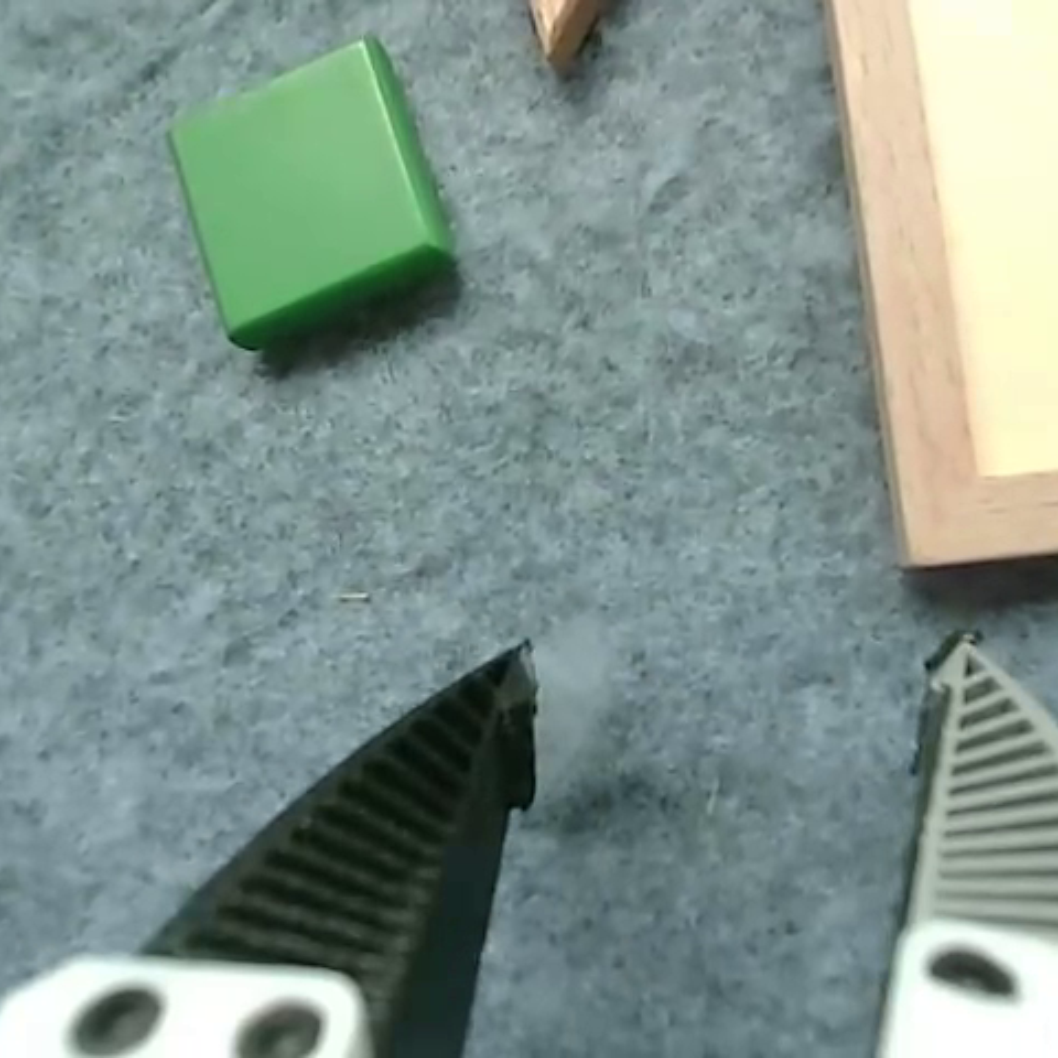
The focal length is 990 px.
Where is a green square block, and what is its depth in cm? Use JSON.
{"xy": [307, 175], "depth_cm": 14.4}
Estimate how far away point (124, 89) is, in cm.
16.2
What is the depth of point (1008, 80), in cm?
13.2
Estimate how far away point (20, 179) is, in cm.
16.5
